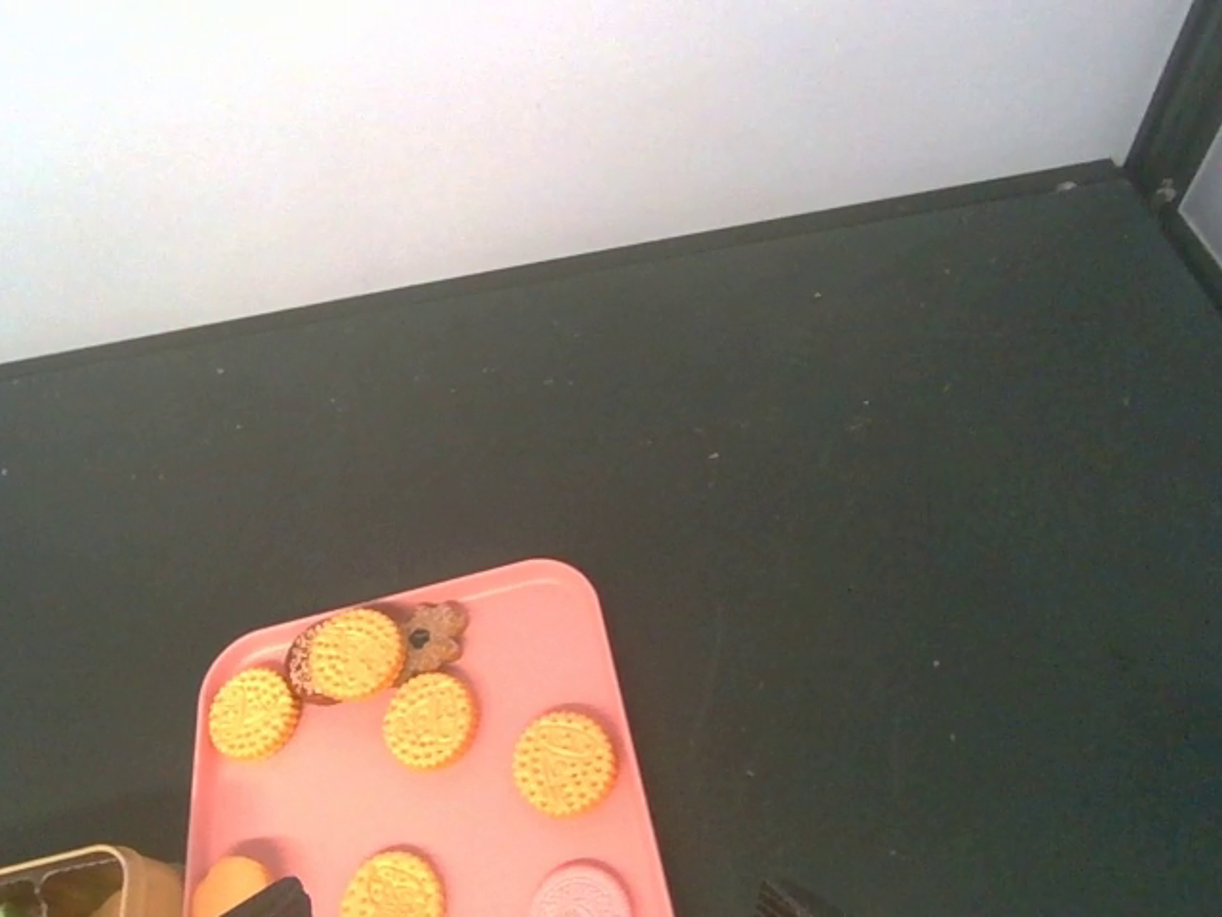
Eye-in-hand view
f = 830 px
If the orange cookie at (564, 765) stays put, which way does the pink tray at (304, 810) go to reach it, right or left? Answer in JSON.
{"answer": "right"}
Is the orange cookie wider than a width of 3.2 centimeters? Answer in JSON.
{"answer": true}
